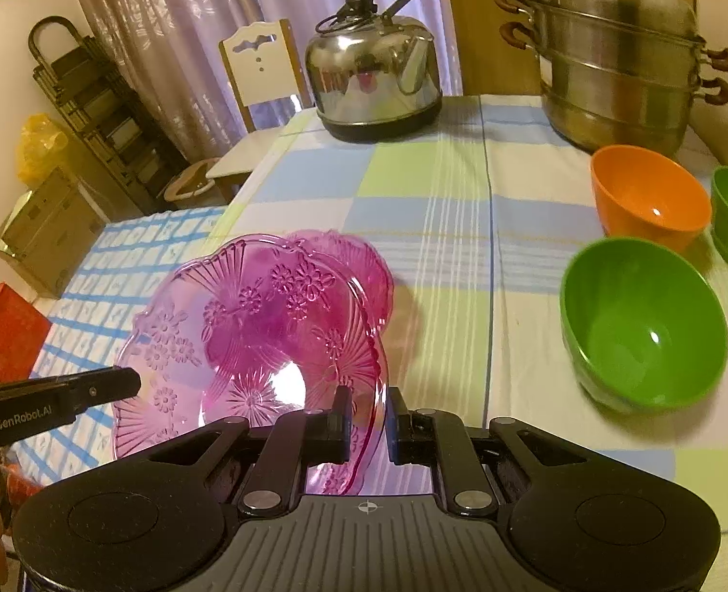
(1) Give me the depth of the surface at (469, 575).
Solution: Approximately 3.8 cm.
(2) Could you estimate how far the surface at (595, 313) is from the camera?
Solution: Approximately 25.7 cm.
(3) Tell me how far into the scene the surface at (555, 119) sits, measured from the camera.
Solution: Approximately 44.9 cm.
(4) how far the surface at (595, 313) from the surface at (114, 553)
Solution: Approximately 32.3 cm.
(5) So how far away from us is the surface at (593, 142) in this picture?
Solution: Approximately 40.4 cm.
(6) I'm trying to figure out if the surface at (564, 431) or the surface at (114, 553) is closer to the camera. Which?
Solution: The surface at (114, 553).
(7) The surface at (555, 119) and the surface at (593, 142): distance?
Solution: Approximately 7.5 cm.
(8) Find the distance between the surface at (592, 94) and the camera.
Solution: Approximately 35.3 cm.
